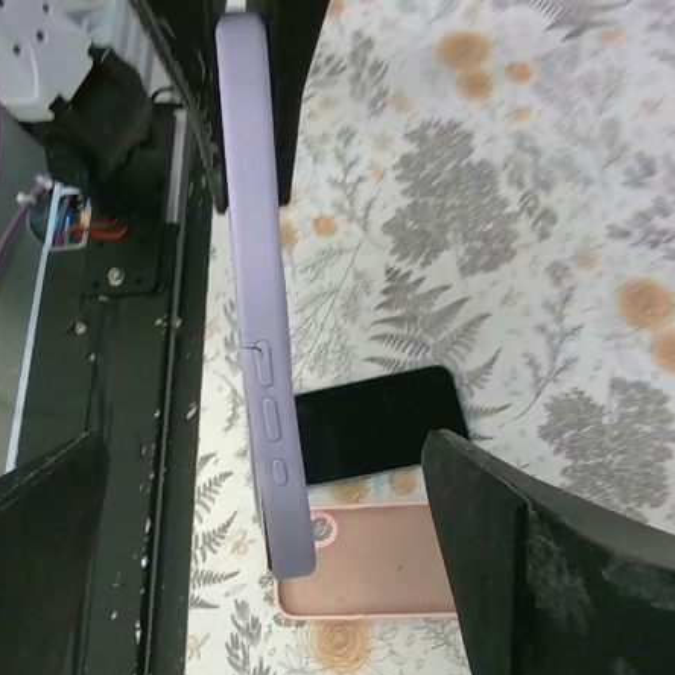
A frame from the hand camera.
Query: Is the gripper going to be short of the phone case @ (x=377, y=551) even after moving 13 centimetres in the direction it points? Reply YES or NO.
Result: NO
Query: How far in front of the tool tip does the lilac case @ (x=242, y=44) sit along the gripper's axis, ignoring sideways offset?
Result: Estimated 6.5 centimetres.
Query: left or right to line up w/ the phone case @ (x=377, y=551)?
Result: Confirmed: right.
